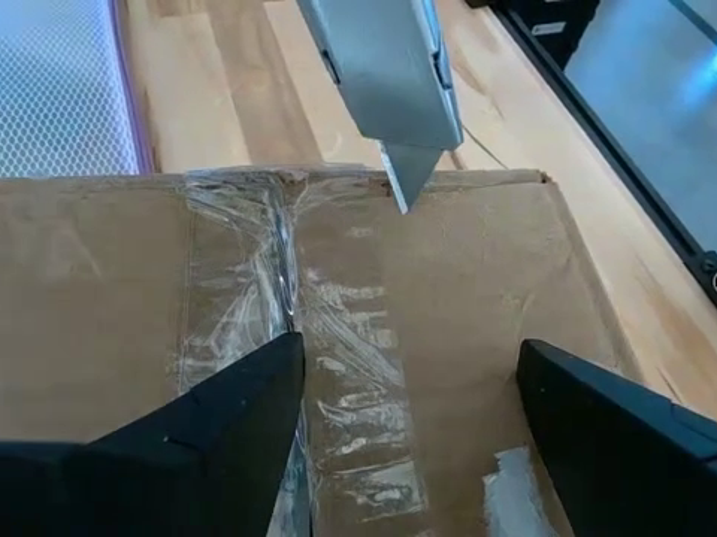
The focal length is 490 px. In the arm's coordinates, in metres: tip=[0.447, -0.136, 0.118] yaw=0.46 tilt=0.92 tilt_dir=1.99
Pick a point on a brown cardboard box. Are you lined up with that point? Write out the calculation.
Brown cardboard box: pixel (75, 300)
Going straight down, the gripper lands at: (405, 361)
Gap right in the picture ≈ -0.078 m
Gap up in the picture ≈ 0.013 m
Picture right, in the arm's axes = (cos(yaw), sin(yaw)) = (cos(0.46), sin(0.46)) = (0.896, 0.444)
Picture up, in the arm's axes = (-sin(yaw), cos(yaw)) = (-0.444, 0.896)
Move = gap right * picture right + gap up * picture up = -0.078 * (0.896, 0.444) + 0.013 * (-0.444, 0.896) = (-0.076, -0.023) m
New position = tip + move = (0.447, -0.136) + (-0.076, -0.023) = (0.371, -0.159) m
Distance to move = sqrt((-0.076)^2 + (-0.023)^2) = 0.079 m
Lined up (within 0.02 m)? 0.079 >= 0.02, so no
